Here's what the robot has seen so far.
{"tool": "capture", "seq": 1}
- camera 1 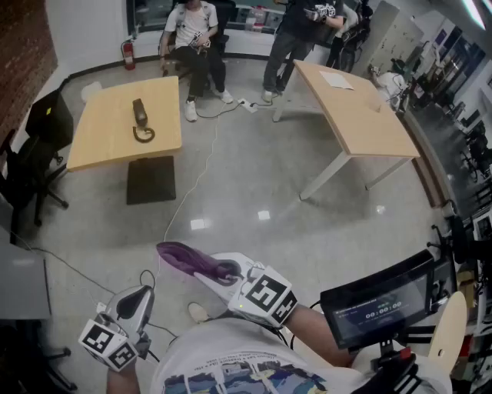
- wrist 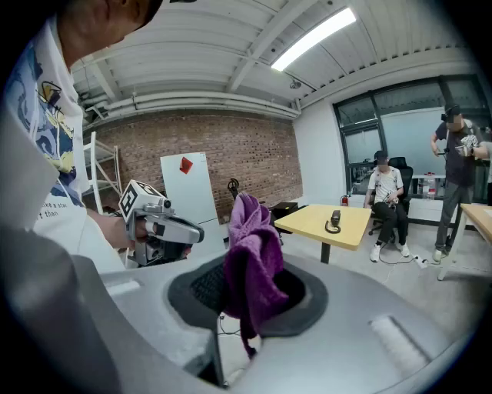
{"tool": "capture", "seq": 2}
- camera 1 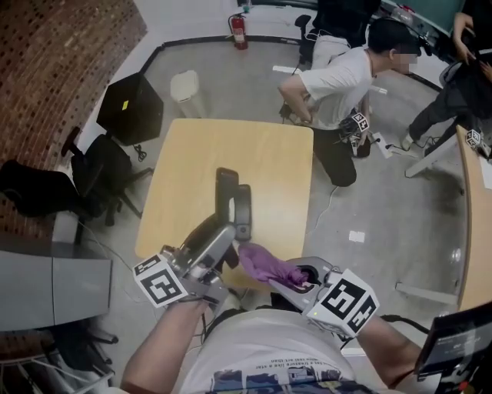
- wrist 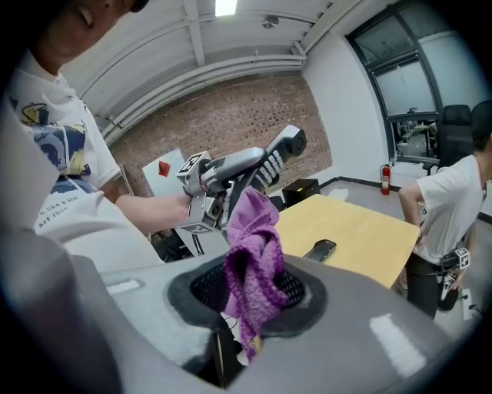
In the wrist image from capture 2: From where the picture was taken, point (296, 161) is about 2.06 m away.
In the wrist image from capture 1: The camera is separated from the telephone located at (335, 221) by 0.62 m.
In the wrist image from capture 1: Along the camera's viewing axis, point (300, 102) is 2.38 m out.
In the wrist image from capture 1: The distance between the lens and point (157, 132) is 1.46 m.
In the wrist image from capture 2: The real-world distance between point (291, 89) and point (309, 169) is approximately 1.63 m.
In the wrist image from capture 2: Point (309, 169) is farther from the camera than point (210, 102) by 0.61 m.
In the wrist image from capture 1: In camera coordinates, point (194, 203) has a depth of 1.28 m.
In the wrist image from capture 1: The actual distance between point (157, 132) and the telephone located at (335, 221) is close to 2.51 m.
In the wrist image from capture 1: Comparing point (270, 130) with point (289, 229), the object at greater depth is point (270, 130).
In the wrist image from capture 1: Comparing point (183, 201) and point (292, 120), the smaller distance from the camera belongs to point (183, 201).
